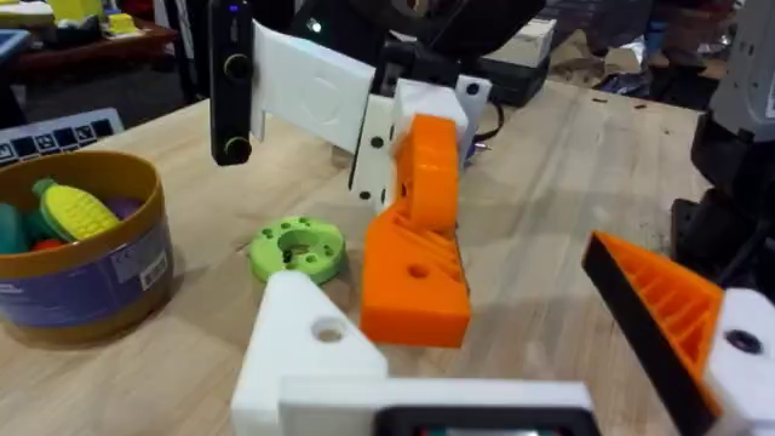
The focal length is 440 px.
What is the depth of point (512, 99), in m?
0.77
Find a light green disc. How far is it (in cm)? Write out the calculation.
Location: (297, 247)
Endpoints: (248, 248), (345, 250)
Span in pixels = sqrt((345 - 248)^2 + (250 - 248)^2) = 97 px
Real span: about 8.8 cm
Distance = focal length * real span / span in pixels = 440 * 8.8 / 97 = 39.9 cm
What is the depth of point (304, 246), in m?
0.43
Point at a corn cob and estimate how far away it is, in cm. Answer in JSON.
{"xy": [73, 208], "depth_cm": 31.9}
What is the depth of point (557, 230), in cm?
48.7
